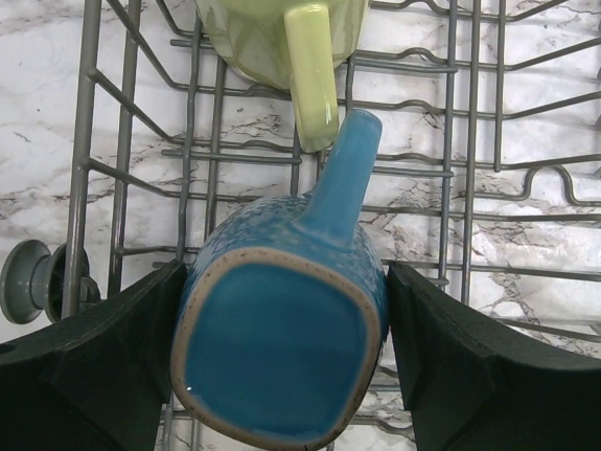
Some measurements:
**How far is it, along the gripper's heading, from the fingertips to the yellow mug at <282, 19>, in mm?**
59

**How far off are the gripper fingertips from the blue mug at <277, 354>, in mm?**
46

**Are the gripper and the yellow mug at <282, 19> aligned to within 30 millimeters?**
no

